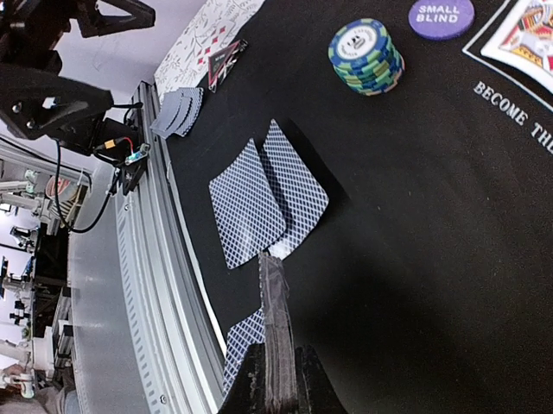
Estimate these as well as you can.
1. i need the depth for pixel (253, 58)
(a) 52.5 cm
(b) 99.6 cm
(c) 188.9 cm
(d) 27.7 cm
d
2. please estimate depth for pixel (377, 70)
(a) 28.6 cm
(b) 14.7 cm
b
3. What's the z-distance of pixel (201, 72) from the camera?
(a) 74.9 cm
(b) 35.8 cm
b
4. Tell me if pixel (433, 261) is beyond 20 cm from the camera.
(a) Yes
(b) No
b
